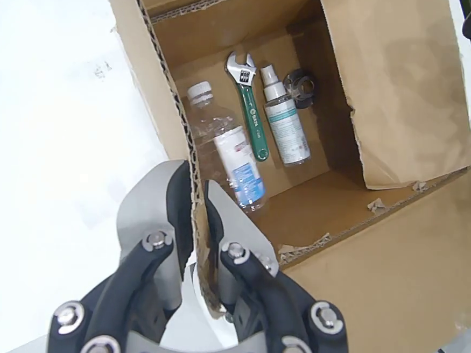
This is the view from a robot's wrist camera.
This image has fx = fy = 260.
Okay, and how long is the spray bottle?
It comes to about 13.4 cm.
Edge to edge, how wide is the spray bottle?
Maybe 3.9 cm.
Give the depth of the green wrench relative to the camera.
The green wrench sits about 33.4 cm away.
